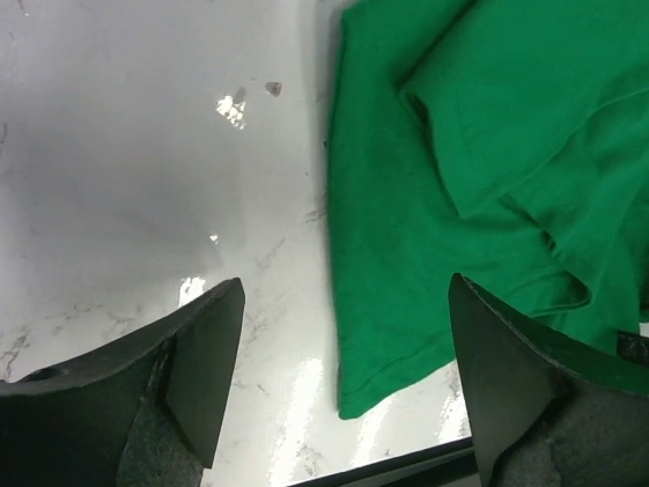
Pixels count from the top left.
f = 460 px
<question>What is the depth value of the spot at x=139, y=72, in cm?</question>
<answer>approximately 12.6 centimeters</answer>
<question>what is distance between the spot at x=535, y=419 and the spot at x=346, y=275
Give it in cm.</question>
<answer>approximately 11.5 centimeters</answer>
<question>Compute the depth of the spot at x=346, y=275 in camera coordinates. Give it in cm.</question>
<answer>approximately 18.9 centimeters</answer>
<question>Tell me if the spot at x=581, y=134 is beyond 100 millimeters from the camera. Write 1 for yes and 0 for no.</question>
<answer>1</answer>
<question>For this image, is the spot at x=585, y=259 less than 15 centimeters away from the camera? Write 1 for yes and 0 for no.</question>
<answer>0</answer>
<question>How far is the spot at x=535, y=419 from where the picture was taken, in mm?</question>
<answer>approximately 79 millimeters</answer>
